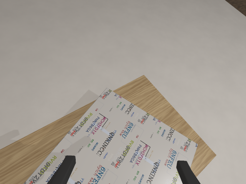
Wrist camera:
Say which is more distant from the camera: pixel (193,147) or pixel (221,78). Pixel (221,78)
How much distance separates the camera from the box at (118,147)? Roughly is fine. 266 mm
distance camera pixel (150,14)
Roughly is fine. 609 mm
